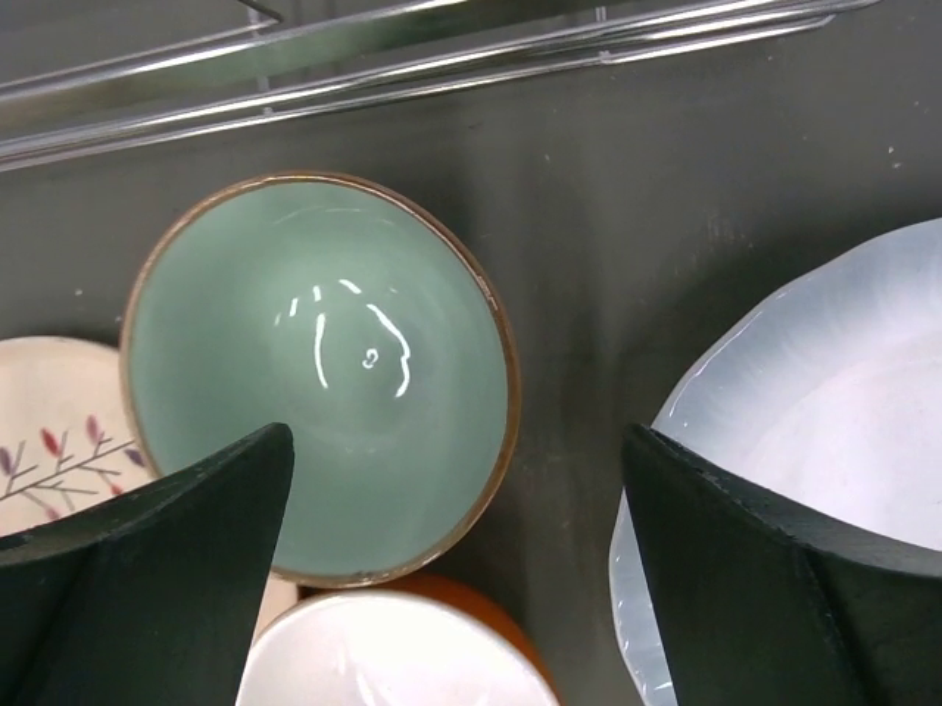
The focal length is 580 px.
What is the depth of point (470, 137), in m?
0.20
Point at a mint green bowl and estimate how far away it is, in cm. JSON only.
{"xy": [309, 302], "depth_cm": 19.6}
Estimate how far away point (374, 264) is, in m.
0.19
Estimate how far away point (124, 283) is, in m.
0.24
